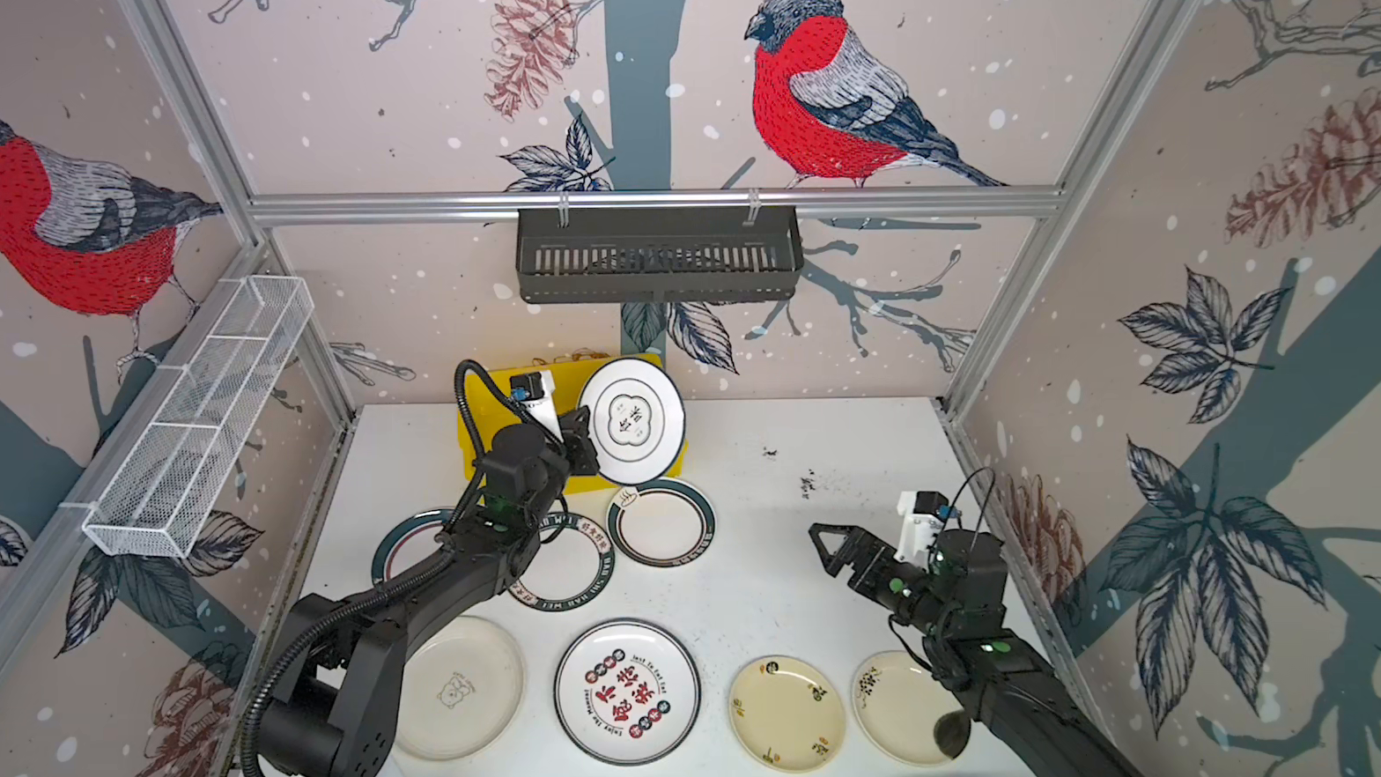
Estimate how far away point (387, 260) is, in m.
1.043
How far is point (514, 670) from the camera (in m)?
0.898
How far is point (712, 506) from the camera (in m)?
1.073
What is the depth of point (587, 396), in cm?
86.6
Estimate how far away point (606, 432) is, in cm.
89.4
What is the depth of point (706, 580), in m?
1.000
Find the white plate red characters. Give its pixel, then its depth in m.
(627, 691), 0.878 m
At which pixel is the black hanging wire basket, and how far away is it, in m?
(752, 252), 0.979 m
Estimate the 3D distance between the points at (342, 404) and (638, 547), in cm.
66.7
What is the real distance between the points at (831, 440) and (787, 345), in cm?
19.8
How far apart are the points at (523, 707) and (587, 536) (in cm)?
29.2
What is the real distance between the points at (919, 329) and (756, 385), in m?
0.308
